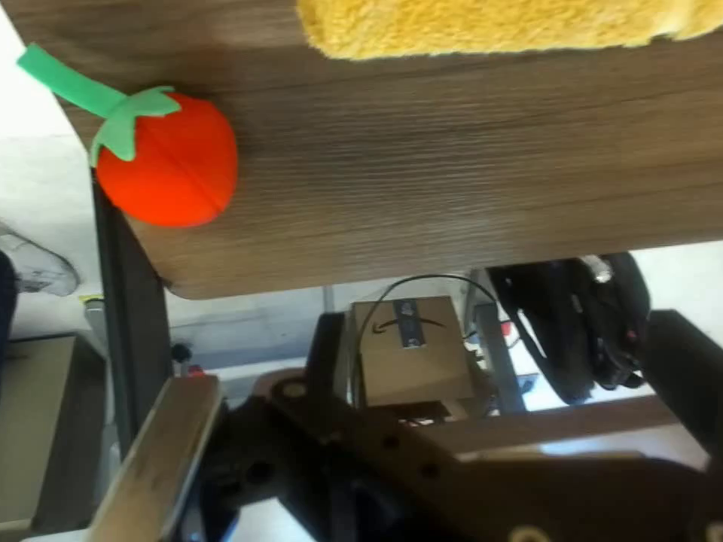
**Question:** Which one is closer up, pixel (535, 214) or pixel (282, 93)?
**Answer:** pixel (282, 93)

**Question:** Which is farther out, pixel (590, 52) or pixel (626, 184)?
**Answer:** pixel (626, 184)

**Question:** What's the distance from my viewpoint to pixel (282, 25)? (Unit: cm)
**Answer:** 20.7 cm

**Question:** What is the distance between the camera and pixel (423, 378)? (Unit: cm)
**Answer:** 150.3 cm

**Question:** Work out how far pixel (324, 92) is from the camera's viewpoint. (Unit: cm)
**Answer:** 23.1 cm

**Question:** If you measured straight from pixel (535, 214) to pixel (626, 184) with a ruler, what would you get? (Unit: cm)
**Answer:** 5.0 cm

